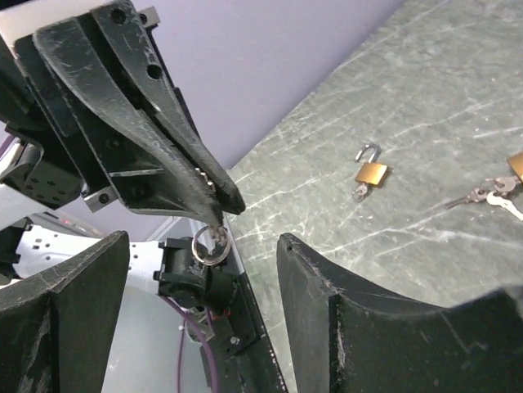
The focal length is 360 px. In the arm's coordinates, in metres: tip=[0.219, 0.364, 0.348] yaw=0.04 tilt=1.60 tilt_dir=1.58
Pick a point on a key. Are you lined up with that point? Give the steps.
Key: pixel (495, 200)
Where the gripper would land, going straight down: (460, 389)
Gap right in the picture ≈ 0.108 m
Gap up in the picture ≈ 0.164 m
Picture right, in the arm's axes = (cos(yaw), sin(yaw)) = (cos(0.04), sin(0.04)) = (0.999, 0.040)
Picture up, in the arm's axes = (-sin(yaw), cos(yaw)) = (-0.040, 0.999)
Move = gap right * picture right + gap up * picture up = 0.108 * (0.999, 0.040) + 0.164 * (-0.040, 0.999) = (0.101, 0.168) m
Goal = tip + move = (0.219, 0.364) + (0.101, 0.168) = (0.320, 0.532) m
Length of the move = sqrt(0.101^2 + 0.168^2) = 0.196 m
Lined up (within 0.02 m)? 0.196 >= 0.02, so no
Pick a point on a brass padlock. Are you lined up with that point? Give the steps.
Brass padlock: pixel (370, 175)
Where the gripper would land, going straight down: (460, 389)
Gap right in the picture ≈ 0.001 m
Gap up in the picture ≈ 0.268 m
Picture right, in the arm's axes = (cos(yaw), sin(yaw)) = (cos(0.04), sin(0.04)) = (0.999, 0.040)
Picture up, in the arm's axes = (-sin(yaw), cos(yaw)) = (-0.040, 0.999)
Move = gap right * picture right + gap up * picture up = 0.001 * (0.999, 0.040) + 0.268 * (-0.040, 0.999) = (-0.010, 0.268) m
Goal = tip + move = (0.219, 0.364) + (-0.010, 0.268) = (0.209, 0.632) m
Length of the move = sqrt((-0.010)^2 + 0.268^2) = 0.268 m
Lined up (within 0.02 m)? 0.268 >= 0.02, so no
